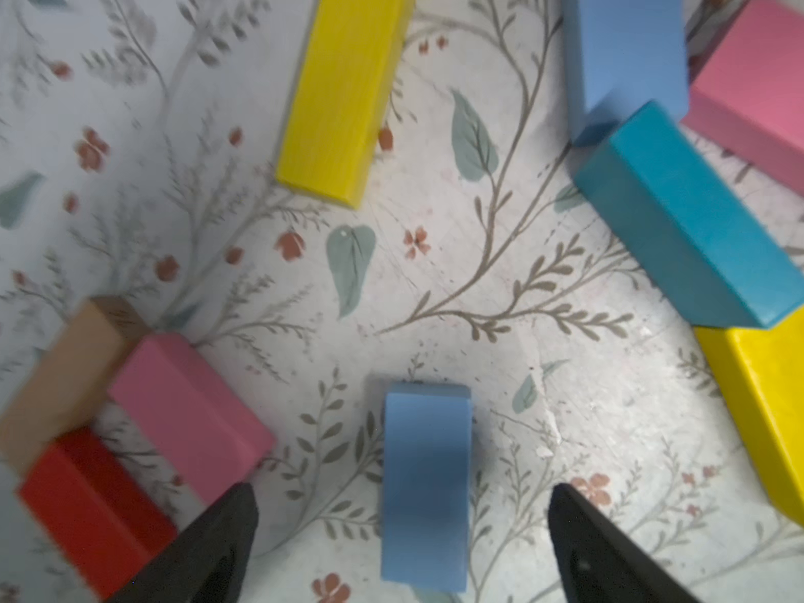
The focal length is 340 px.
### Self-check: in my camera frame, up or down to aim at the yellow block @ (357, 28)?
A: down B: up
B

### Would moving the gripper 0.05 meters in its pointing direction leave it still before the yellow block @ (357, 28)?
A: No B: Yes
B

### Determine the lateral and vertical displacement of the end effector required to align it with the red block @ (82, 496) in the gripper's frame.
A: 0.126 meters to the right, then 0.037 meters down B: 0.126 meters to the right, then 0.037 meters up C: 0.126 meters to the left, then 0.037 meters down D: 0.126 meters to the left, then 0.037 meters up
C

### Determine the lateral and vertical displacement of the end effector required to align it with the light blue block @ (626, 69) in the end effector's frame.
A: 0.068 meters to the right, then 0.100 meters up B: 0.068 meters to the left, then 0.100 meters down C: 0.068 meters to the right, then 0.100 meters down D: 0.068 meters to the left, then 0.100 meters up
A

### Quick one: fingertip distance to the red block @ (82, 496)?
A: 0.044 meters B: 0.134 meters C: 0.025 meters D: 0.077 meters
B

